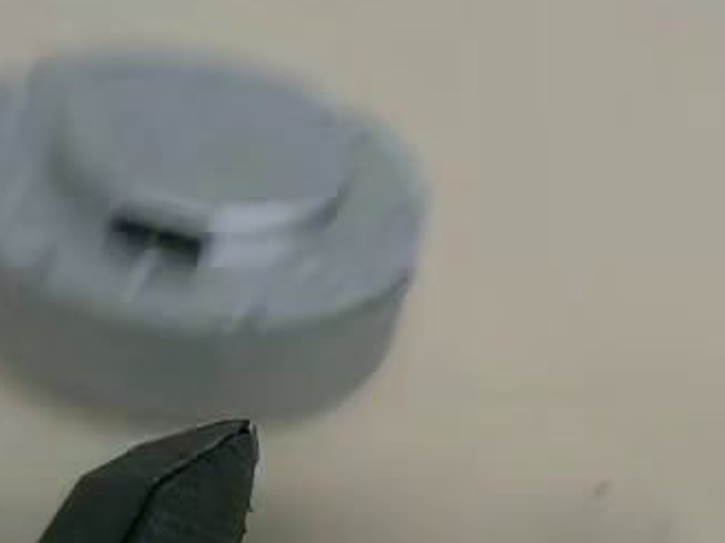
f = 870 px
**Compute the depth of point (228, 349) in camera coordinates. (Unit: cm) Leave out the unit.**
14.0

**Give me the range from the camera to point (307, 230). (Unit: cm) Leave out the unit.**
15.7

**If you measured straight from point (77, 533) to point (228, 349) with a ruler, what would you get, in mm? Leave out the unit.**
71

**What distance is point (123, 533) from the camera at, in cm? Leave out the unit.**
6.9

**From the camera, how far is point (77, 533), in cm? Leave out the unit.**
7.0

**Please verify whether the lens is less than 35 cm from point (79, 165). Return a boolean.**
True

